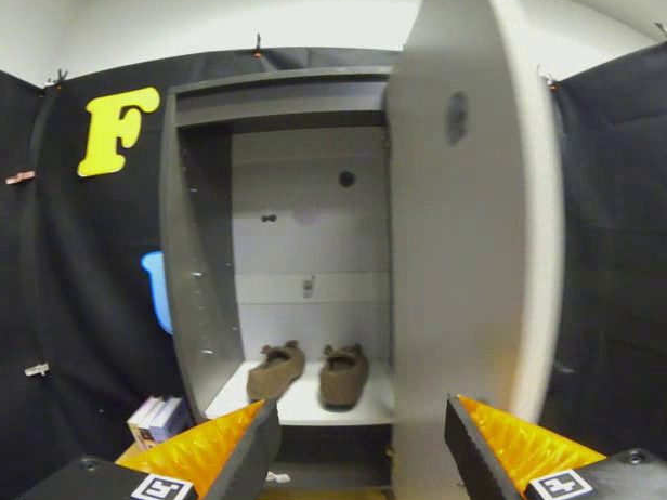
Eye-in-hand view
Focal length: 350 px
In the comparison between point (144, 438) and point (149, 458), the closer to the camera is point (149, 458).
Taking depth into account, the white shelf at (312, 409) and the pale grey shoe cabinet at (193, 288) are 11.9 inches apart.
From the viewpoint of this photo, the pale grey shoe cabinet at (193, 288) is 22.3 inches away.
